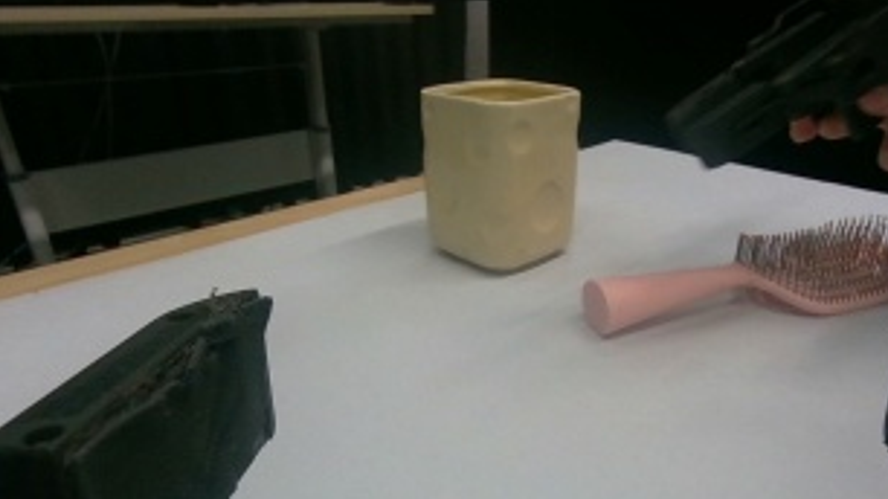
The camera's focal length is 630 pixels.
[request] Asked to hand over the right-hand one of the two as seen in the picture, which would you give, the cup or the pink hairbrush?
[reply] The pink hairbrush.
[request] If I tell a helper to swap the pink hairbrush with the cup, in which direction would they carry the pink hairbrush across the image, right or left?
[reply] Left.
